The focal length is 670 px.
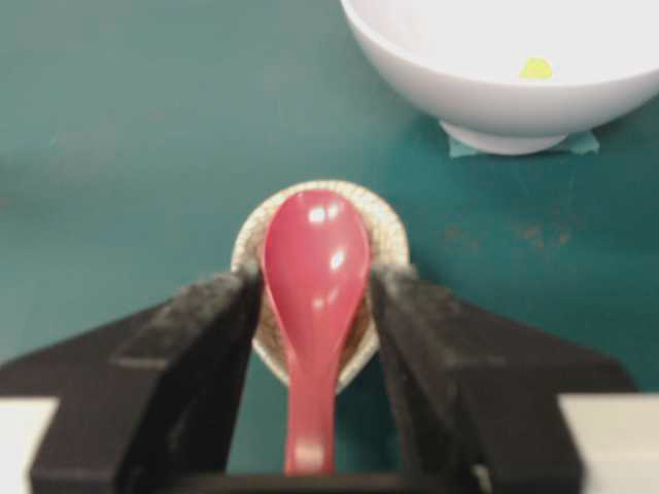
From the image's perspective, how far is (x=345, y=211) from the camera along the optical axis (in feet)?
0.799

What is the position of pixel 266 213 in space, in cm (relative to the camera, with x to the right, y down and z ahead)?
(-2.2, -1.6, 24.9)

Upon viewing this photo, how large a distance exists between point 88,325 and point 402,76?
0.154m

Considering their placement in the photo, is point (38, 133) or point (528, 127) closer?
point (528, 127)

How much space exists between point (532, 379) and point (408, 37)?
0.279 m

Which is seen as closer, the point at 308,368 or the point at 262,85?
the point at 308,368

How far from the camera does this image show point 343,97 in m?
0.345

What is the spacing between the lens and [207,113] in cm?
34.7

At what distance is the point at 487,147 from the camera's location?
297 mm

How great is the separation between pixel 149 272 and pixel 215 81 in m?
0.137

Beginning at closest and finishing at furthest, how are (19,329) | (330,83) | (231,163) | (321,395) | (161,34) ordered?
(321,395) < (19,329) < (231,163) < (330,83) < (161,34)

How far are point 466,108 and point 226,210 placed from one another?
11.3cm

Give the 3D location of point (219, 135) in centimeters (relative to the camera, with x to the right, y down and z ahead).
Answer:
(-5.3, -6.0, 33.3)

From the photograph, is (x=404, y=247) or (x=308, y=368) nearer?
(x=308, y=368)

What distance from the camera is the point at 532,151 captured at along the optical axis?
0.296 metres

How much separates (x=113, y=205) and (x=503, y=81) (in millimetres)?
178

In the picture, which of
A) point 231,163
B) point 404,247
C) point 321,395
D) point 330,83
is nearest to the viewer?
point 321,395

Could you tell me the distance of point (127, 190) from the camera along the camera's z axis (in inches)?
12.25

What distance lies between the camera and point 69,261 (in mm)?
284

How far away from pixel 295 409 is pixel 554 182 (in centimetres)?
16.1

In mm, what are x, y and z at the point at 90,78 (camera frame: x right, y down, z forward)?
(-133, -101, 379)

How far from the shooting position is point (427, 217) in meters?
0.281

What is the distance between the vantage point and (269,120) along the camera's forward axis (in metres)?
0.338
